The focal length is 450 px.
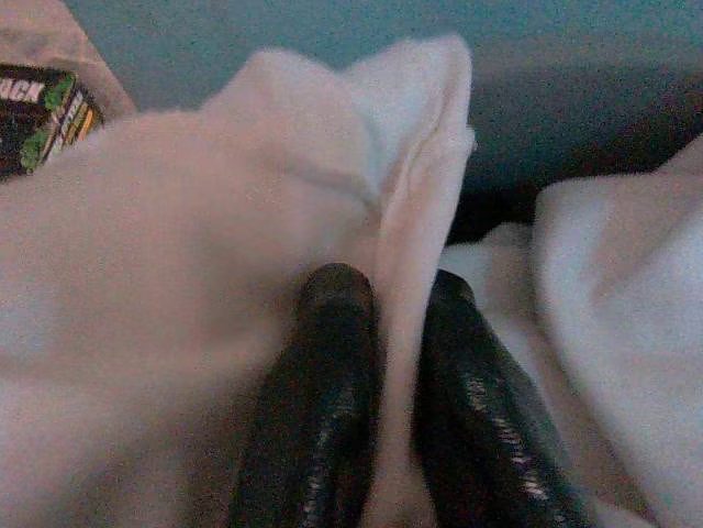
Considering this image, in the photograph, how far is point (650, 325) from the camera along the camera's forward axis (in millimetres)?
80

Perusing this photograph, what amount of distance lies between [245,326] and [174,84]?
0.143 m

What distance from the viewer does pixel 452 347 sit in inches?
2.50

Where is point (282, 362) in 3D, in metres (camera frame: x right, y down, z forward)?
(-0.011, 0.014, 0.065)

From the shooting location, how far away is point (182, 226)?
0.083 m

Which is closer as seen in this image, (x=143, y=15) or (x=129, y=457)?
(x=129, y=457)

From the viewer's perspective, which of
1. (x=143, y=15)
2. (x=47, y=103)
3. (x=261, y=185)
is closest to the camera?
(x=261, y=185)

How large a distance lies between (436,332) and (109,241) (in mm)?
59

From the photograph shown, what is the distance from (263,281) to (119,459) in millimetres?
39

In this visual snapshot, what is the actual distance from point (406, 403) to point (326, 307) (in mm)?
19

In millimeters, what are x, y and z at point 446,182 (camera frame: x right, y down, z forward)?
(17, -16, 85)

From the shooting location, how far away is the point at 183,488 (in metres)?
0.066

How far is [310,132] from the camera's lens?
9.3 centimetres

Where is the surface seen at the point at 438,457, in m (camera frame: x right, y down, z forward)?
(0.012, 0.026, 0.062)

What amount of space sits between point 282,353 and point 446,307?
0.088 feet

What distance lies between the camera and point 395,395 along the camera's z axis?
65 mm

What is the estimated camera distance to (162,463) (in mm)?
65

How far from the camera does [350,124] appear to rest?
93 millimetres

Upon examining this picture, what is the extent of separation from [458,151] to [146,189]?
0.062m

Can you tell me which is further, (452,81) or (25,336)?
(452,81)

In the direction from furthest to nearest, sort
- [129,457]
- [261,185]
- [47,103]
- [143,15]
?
[47,103]
[143,15]
[261,185]
[129,457]

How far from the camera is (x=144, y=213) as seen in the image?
0.083 m
